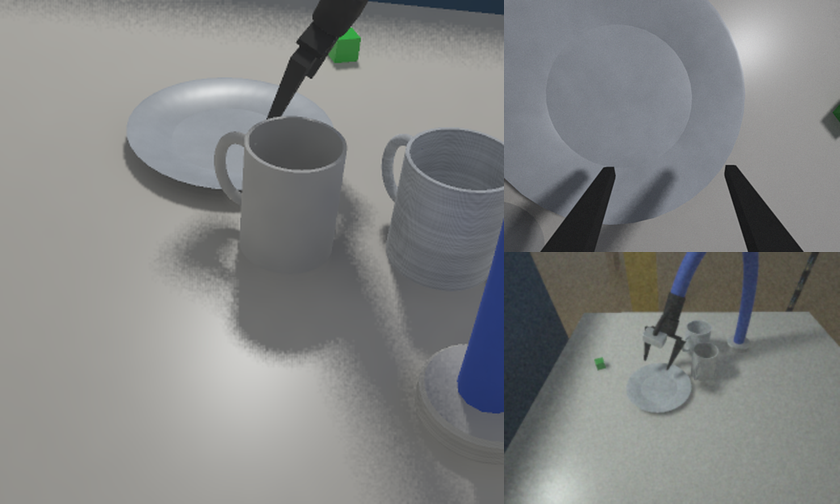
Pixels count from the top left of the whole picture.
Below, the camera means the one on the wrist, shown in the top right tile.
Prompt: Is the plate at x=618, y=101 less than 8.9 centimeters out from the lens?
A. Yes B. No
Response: B.

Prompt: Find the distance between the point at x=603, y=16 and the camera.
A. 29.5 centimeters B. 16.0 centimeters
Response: B.

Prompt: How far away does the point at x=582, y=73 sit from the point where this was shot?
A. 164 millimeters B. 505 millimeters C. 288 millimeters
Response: A.

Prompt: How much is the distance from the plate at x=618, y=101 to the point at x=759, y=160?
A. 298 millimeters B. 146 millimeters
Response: B.

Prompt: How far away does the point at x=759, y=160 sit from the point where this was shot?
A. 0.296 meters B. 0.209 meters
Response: B.

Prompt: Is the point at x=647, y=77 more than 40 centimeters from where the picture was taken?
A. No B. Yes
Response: A.

